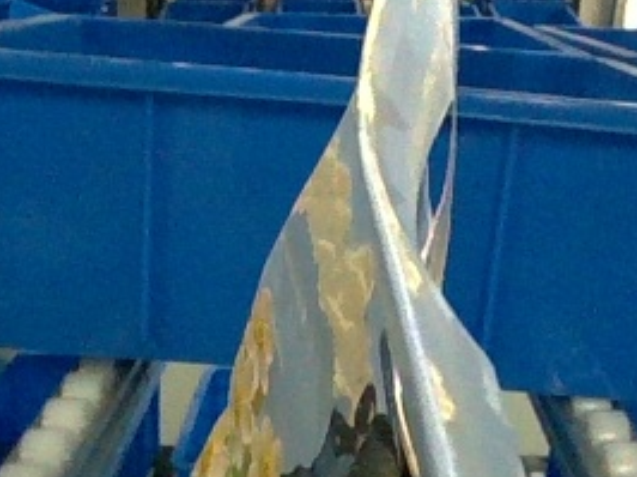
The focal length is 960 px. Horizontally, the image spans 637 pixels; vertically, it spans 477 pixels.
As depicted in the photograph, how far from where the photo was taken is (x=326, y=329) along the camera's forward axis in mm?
117

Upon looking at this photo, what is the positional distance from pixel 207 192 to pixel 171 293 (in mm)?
65

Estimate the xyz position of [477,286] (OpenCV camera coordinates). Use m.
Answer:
(0.091, 0.027, 0.544)

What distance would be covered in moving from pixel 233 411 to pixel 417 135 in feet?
0.21

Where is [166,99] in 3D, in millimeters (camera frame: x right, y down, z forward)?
(-80, -73, 509)

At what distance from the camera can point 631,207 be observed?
527 mm

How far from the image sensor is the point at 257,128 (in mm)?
513

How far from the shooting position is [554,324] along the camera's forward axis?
55.6 cm

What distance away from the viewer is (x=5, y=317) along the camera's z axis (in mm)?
563

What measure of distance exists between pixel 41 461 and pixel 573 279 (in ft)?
1.01

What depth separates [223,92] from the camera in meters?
0.50

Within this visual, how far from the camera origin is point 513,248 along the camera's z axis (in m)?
0.54

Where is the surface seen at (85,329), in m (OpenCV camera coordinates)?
(-0.135, 0.053, 0.561)

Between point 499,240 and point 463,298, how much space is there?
0.129 feet

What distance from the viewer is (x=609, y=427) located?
563mm

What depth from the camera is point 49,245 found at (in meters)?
0.55
